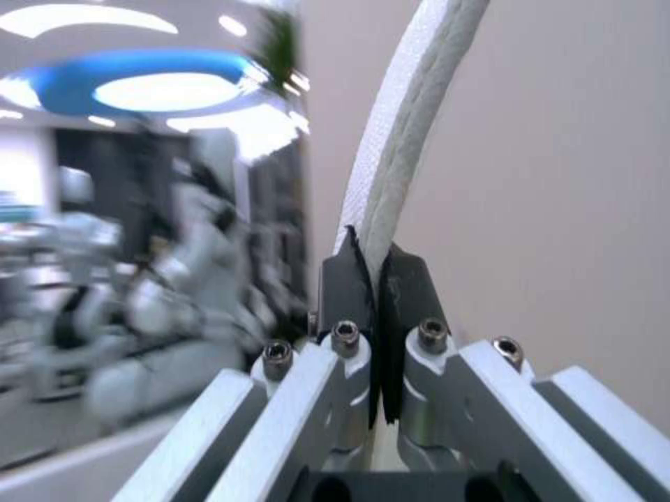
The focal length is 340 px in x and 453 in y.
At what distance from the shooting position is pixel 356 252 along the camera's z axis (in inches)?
4.38

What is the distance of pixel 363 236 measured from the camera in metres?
0.110

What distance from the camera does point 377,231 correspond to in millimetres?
110
